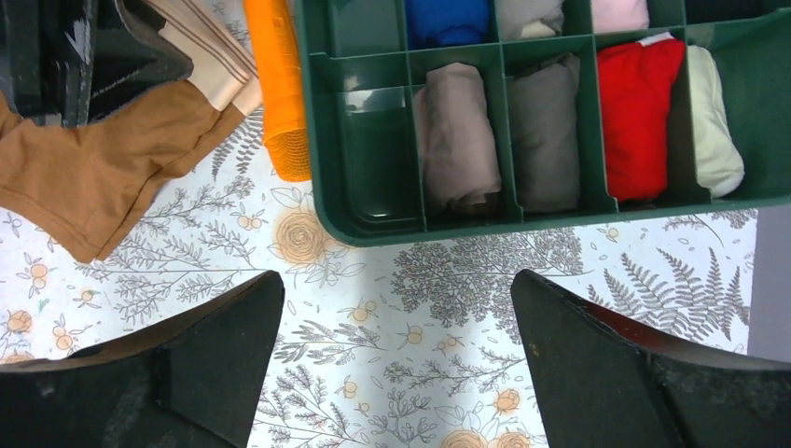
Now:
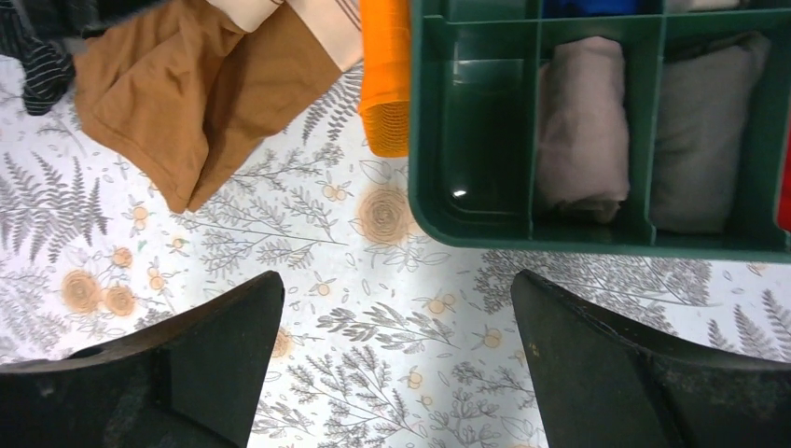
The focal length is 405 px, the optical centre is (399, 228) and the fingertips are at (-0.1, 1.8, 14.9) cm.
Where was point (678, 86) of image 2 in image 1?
[523, 97]
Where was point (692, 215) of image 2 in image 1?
[552, 196]
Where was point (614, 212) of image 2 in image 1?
[495, 203]
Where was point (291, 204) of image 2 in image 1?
[207, 238]
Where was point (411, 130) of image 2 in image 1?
[311, 152]
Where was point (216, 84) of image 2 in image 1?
[116, 132]
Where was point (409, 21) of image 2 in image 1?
[299, 59]
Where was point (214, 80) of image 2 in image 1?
[113, 128]
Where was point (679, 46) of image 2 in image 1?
[521, 66]
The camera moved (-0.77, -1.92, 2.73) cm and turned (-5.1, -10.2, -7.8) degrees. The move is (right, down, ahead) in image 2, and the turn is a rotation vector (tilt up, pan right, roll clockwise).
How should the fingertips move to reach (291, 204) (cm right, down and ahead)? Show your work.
Same point in image 1: (207, 238)
Lens distortion: small
Without the rotation = (207, 238) rotated by (5.1, 10.2, 7.8) degrees = (291, 183)
Disparity in y = 183 - 204 = -21 px
Pixels from centre = 183 - 228 = -45 px
Depth = (focal length × move down - pixels from centre × move ahead) / disparity = (405 × (-1.92) - (-45) × 2.73) / (-21) = (-777.6 - (-122.85)) / (-21) = -654.75 / (-21) = 31.2 cm
Right of the camera = (x - centre x) × depth / focal length = (291 - 399) × 31.2 / 405 = -8.3 cm
Down from the camera = (y - centre y) × depth / focal length = (204 - 228) × 31.2 / 405 = -1.8 cm
From the fingertips = (right, down, depth) - fingertips = (-8.3, -1.8, 31.2) - (-0.1, 1.8, 14.9) = (-8.2, -3.6, 16.3) cm
Would closing now pinch that exact spot? no
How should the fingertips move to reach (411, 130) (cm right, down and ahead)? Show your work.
Same point in image 1: (311, 152)
Lens distortion: small
Without the rotation = (311, 152) rotated by (5.1, 10.2, 7.8) degrees = (397, 109)
Disparity in y = 109 - 130 = -21 px
Pixels from centre = 109 - 228 = -119 px
Depth = (focal length × move down - pixels from centre × move ahead) / disparity = (405 × (-1.92) - (-119) × 2.73) / (-21) = (-777.6 - (-324.87)) / (-21) = -452.73 / (-21) = 21.6 cm
Right of the camera = (x - centre x) × depth / focal length = (411 - 399) × 21.6 / 405 = 0.6 cm
Down from the camera = (y - centre y) × depth / focal length = (130 - 228) × 21.6 / 405 = -5.2 cm
From the fingertips = (right, down, depth) - fingertips = (0.6, -5.2, 21.6) - (-0.1, 1.8, 14.9) = (0.7, -7.0, 6.7) cm
Would closing now pinch that exact spot? no
